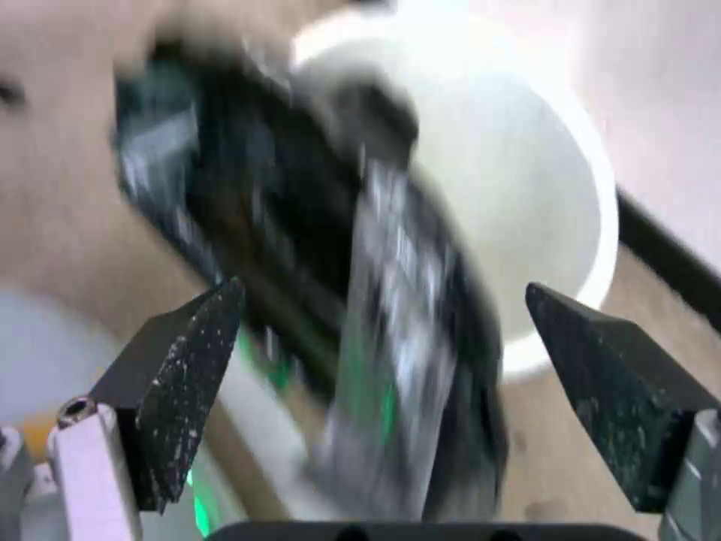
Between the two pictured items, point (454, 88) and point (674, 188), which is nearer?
point (454, 88)

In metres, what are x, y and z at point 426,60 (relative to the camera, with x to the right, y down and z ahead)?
(0.061, -0.152, 0.346)

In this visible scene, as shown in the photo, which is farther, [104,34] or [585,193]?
[104,34]

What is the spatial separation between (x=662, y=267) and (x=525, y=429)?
33.1 centimetres

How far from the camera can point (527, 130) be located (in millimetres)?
327

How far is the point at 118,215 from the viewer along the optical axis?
558 mm

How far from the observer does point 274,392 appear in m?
0.48

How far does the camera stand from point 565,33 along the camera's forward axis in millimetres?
539

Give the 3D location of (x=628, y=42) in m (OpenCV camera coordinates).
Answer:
(0.359, -0.234, 0.487)

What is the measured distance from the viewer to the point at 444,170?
0.40 metres

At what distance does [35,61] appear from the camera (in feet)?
2.12

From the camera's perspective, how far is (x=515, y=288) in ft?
1.13

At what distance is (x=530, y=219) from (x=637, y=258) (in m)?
0.41

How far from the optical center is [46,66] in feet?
2.13

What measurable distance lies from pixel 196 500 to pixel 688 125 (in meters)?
0.66

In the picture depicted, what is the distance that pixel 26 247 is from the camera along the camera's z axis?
0.53 meters

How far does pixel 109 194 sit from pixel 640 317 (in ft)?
2.78

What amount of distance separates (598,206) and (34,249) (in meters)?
0.70

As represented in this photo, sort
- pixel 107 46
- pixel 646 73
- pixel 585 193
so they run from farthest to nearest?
pixel 107 46
pixel 646 73
pixel 585 193

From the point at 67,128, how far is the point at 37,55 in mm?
153

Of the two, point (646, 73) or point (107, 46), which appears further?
point (107, 46)

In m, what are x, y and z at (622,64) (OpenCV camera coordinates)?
(0.364, -0.219, 0.505)

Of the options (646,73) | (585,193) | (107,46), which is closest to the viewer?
(585,193)
